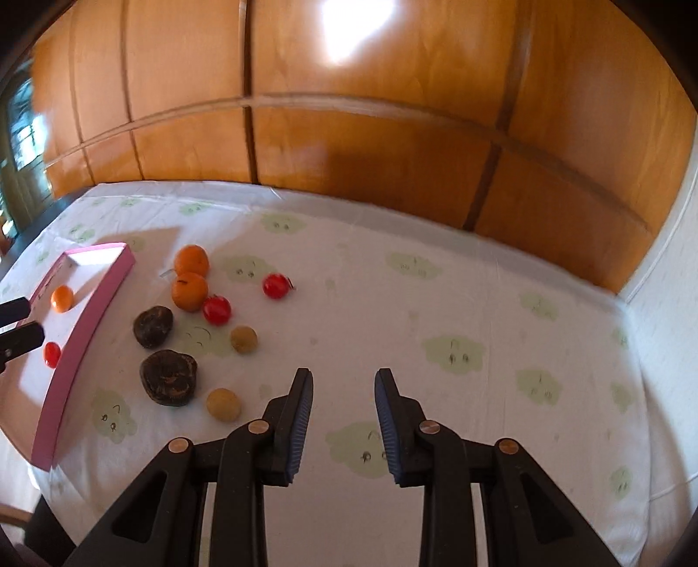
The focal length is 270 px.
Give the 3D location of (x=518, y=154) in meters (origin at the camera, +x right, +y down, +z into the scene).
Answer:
(0.240, -0.206, 0.266)

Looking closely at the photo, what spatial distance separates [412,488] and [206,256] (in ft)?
0.97

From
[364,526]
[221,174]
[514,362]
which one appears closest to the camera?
[364,526]

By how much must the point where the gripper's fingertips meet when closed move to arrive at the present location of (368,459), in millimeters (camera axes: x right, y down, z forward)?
(17, 77, 42)

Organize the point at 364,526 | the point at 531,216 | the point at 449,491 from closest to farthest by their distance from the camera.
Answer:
1. the point at 449,491
2. the point at 364,526
3. the point at 531,216

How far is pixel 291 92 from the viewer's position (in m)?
0.30

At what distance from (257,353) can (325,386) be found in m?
0.07

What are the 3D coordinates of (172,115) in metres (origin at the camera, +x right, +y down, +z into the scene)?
(-0.341, -0.377, 0.353)

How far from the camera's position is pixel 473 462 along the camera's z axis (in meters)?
0.06

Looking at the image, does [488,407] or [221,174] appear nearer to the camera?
[488,407]

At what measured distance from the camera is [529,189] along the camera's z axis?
29.4 centimetres

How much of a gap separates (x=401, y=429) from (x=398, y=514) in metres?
0.13

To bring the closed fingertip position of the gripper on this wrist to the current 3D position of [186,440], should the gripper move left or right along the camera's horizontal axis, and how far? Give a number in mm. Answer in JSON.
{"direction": "left", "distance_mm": 50}

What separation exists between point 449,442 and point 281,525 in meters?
0.15

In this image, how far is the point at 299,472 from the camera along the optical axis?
161mm

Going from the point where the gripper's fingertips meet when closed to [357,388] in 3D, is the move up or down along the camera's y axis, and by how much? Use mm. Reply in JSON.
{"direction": "down", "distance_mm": 31}

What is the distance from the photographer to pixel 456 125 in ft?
0.91

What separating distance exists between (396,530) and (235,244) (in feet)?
1.11

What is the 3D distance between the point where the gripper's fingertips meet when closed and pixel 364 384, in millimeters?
88

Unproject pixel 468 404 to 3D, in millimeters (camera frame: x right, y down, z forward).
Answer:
(107, 86, 201)

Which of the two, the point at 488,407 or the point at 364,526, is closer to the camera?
the point at 364,526

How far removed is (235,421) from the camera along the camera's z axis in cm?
18.0

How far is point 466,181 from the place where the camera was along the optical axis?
0.33 metres

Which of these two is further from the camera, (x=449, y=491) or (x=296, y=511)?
(x=296, y=511)

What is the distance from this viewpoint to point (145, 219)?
1.141 ft

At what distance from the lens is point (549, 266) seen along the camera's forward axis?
335 millimetres

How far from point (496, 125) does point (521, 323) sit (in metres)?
0.26
